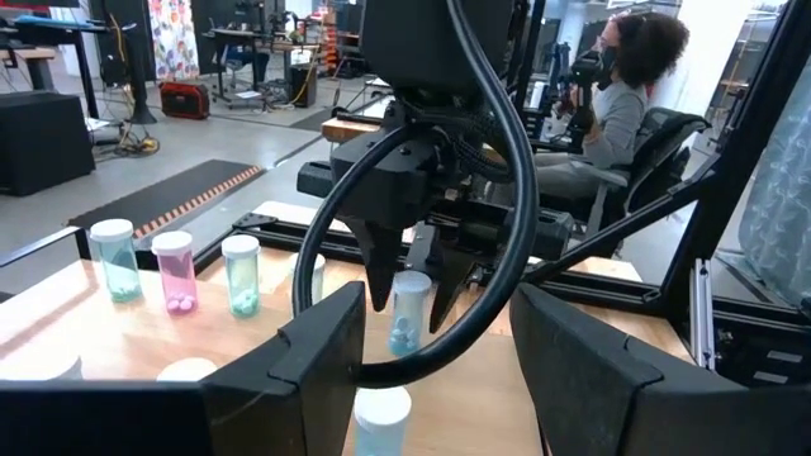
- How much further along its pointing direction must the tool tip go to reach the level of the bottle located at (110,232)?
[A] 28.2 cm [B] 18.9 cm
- [B] 18.9 cm
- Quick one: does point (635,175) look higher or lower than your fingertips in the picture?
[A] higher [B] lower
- [A] higher
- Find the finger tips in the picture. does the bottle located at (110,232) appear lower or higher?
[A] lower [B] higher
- [B] higher
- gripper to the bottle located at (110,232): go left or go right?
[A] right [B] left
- [B] left
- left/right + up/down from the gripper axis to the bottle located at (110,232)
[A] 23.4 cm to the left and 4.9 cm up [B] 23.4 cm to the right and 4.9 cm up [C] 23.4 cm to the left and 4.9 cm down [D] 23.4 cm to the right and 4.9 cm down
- [C] 23.4 cm to the left and 4.9 cm down
